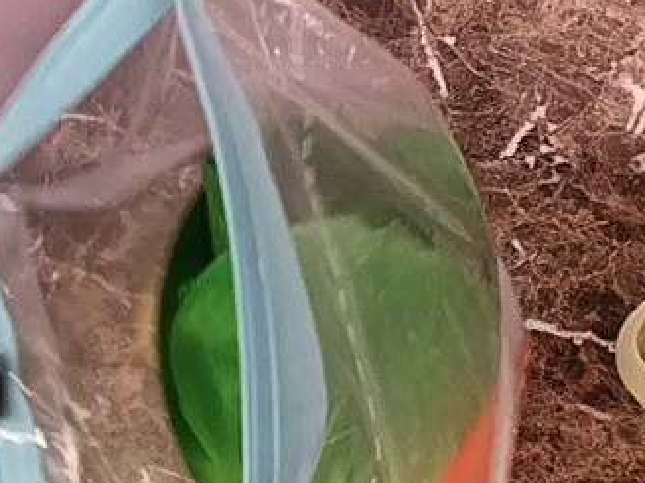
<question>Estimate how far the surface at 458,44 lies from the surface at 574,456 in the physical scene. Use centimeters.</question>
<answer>24.5 cm.</answer>
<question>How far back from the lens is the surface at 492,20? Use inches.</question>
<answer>15.5 in.</answer>
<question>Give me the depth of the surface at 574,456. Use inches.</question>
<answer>11.4 in.</answer>
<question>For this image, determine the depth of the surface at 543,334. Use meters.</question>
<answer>0.317 m.</answer>
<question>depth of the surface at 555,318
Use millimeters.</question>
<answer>317 mm.</answer>
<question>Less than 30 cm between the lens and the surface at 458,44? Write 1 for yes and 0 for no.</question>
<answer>0</answer>
